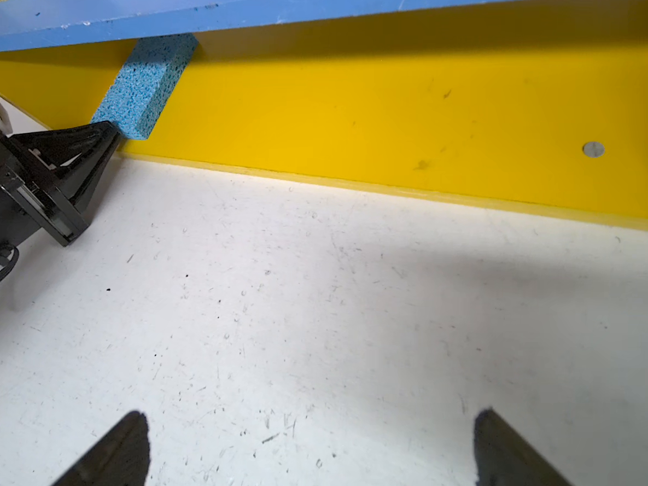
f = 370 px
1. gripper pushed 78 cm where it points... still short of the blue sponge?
no
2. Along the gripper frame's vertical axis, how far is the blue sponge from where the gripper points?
up by 3.0 cm
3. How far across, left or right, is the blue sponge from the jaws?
left by 17.4 cm
